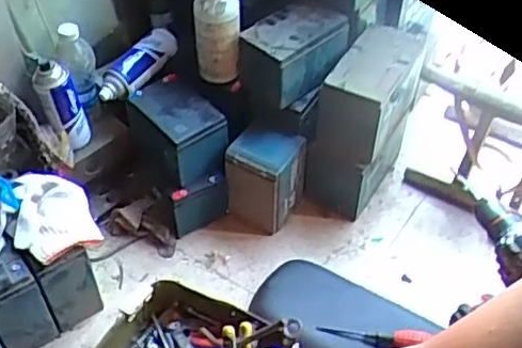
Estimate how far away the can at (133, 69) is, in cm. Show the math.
Edges: (99, 98), (174, 36)
Actual size ~ 16.3 cm
Size in the image = sqrt((174 - 99)**2 + (98 - 36)**2) = 97 px
Focal length ~ 670 px
Depth = focal length * actual size / size in the image = 670 * 16.3 / 97 = 112.6 cm
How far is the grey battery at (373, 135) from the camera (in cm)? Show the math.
Edges: (388, 26), (332, 212)
Actual size ~ 30.2 cm
Size in the image = sqrt((388 - 332)**2 + (212 - 26)**2) = 194 px
Depth = focal length * actual size / size in the image = 670 * 30.2 / 194 = 104.3 cm
